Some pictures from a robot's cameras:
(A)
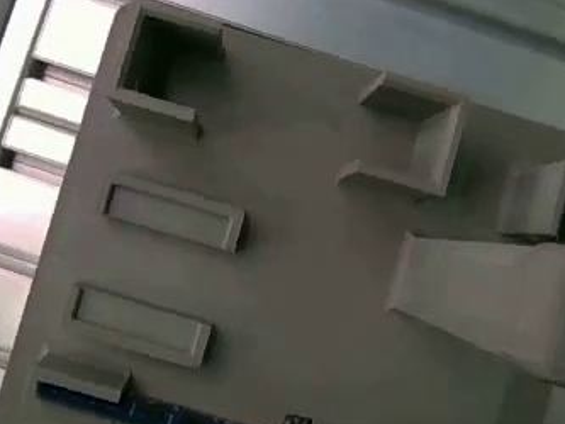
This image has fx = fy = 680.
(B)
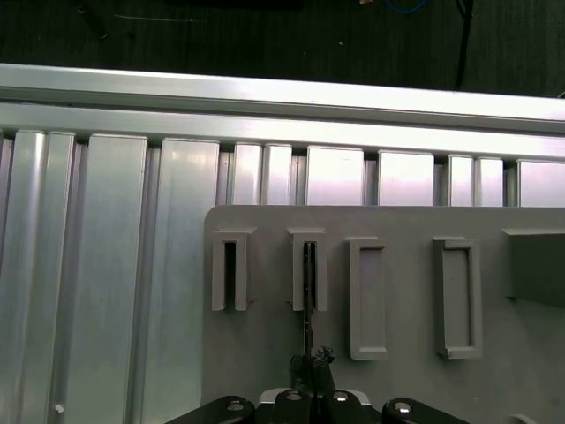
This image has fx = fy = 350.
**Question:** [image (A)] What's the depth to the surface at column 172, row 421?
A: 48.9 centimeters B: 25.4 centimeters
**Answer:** B: 25.4 centimeters

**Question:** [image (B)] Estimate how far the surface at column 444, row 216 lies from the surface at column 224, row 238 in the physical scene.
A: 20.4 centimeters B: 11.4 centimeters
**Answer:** B: 11.4 centimeters

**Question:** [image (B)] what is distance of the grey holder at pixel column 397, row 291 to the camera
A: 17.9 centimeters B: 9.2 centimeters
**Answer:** A: 17.9 centimeters

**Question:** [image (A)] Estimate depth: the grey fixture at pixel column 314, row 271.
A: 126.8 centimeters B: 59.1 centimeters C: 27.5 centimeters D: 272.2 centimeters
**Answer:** C: 27.5 centimeters

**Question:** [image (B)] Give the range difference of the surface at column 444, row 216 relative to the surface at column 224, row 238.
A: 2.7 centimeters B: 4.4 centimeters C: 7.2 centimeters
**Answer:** A: 2.7 centimeters

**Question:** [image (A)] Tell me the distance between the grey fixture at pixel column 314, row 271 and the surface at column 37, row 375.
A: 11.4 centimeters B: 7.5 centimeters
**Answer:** A: 11.4 centimeters

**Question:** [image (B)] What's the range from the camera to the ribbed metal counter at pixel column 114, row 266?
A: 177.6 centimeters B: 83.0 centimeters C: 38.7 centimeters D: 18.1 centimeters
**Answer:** D: 18.1 centimeters

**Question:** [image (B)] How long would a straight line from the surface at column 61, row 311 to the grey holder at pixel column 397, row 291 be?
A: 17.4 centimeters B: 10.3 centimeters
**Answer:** A: 17.4 centimeters

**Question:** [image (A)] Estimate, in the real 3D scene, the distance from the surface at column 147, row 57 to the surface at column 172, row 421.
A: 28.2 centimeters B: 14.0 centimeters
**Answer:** B: 14.0 centimeters

